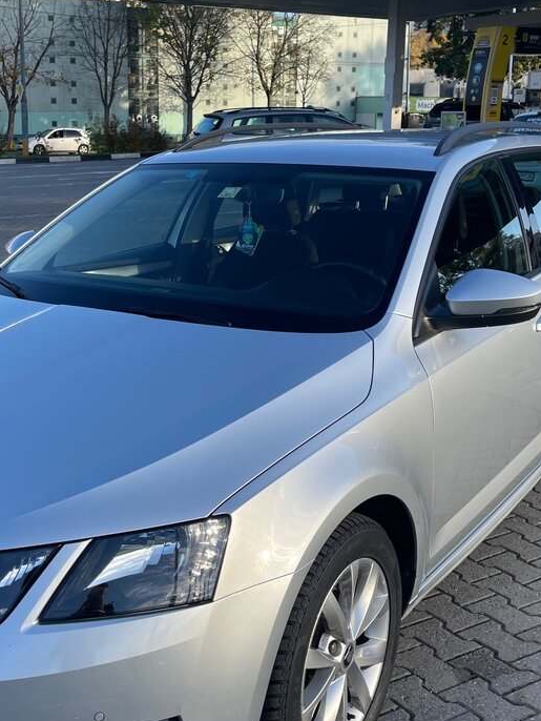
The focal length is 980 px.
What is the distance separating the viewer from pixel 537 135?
14.7 feet

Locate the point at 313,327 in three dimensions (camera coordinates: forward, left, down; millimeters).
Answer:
(2924, -127, -100)

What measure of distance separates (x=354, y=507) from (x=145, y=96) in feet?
198

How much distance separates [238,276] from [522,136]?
1.65m

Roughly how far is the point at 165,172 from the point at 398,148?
100 centimetres

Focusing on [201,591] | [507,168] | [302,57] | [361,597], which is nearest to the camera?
[201,591]

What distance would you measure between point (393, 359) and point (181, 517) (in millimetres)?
935

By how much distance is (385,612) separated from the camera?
2.81 meters

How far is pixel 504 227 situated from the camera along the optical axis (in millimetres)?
3783

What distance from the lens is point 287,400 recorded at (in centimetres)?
250

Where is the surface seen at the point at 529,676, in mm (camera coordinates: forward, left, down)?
(3287, -838, 1023)

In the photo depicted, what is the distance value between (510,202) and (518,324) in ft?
2.01

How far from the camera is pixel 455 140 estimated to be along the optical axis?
3694mm

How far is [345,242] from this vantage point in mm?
3323

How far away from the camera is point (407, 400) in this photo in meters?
2.80

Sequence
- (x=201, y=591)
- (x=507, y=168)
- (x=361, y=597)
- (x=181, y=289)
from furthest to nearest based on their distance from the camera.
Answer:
(x=507, y=168), (x=181, y=289), (x=361, y=597), (x=201, y=591)

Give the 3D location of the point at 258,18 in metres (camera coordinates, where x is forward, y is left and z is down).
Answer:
(56.44, 0.67, -19.94)

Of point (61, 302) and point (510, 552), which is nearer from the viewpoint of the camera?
point (61, 302)

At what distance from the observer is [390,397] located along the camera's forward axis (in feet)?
8.96

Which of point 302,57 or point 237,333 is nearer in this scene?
point 237,333

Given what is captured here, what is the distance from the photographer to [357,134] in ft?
13.7

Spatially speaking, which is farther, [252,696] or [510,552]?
[510,552]

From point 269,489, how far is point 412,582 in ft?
3.04
